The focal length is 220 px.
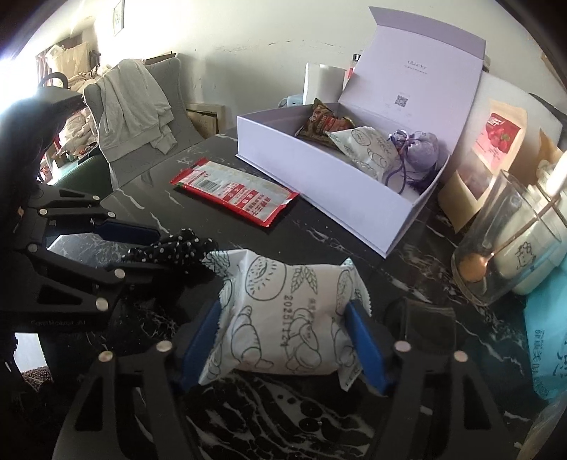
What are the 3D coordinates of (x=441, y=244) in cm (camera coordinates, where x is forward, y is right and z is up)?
(19.6, 17.8, 0.0)

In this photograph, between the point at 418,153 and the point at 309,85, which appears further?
the point at 309,85

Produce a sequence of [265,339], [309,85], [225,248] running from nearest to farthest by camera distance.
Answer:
[265,339]
[225,248]
[309,85]

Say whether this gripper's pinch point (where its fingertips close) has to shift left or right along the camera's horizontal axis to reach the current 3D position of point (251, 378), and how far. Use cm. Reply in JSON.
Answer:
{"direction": "left", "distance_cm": 2.0}

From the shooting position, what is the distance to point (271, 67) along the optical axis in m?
0.560

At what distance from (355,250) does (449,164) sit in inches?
9.70

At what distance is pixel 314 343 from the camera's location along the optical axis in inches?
3.72

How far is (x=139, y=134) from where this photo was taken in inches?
24.94

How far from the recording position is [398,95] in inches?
10.40

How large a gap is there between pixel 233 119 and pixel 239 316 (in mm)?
933

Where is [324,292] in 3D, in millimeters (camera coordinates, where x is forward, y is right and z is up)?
(104, 21, -23)

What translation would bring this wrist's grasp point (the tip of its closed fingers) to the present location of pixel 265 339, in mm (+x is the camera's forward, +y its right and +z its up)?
(-37, -8, -6)

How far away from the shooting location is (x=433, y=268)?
0.174 m

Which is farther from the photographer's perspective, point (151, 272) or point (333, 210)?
point (333, 210)

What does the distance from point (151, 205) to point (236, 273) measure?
0.163 m

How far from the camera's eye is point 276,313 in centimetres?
9.7

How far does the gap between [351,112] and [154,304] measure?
16.20 inches

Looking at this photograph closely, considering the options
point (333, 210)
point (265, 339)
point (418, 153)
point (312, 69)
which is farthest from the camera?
point (312, 69)

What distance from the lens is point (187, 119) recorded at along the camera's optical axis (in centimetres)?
77.7

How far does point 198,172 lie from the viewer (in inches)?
9.06

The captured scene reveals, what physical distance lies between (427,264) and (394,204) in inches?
3.17

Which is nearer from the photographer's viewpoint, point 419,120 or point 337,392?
point 337,392

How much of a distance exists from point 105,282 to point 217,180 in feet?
0.535

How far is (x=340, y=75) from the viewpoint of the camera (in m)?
0.305

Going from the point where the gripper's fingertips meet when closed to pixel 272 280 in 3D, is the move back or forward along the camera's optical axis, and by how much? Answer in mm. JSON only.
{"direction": "back", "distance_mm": 24}

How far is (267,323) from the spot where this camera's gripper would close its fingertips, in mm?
36

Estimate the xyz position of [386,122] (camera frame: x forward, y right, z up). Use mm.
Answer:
(295, 177, 207)
